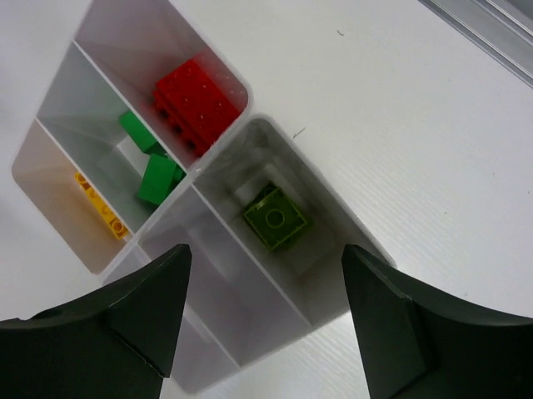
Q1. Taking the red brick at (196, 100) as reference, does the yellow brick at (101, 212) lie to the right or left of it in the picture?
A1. left

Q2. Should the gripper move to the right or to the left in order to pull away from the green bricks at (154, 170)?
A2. right

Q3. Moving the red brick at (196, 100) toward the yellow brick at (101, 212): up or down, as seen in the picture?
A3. down

